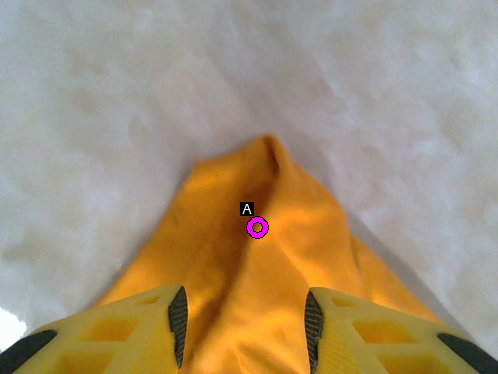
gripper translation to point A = 0 cm to the right, 0 cm up, 4 cm forward
